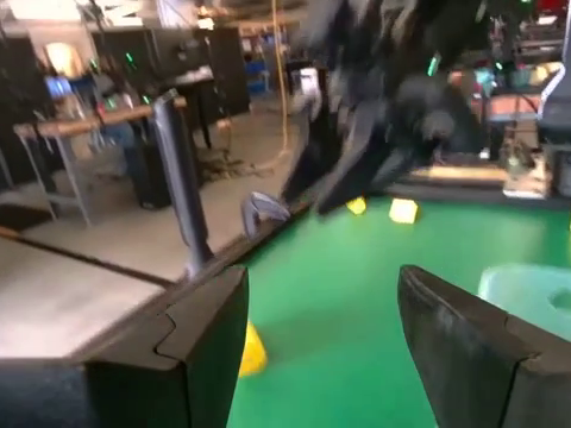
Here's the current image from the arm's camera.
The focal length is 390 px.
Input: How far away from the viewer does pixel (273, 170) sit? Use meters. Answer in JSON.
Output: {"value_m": 3.938}
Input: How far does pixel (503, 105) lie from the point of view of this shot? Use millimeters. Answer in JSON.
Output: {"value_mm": 1396}
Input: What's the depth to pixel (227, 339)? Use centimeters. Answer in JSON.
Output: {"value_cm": 8.1}
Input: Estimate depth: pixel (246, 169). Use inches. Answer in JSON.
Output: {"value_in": 156.7}
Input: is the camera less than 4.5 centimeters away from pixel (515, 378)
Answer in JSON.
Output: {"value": false}
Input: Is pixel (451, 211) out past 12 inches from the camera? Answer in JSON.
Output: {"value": true}
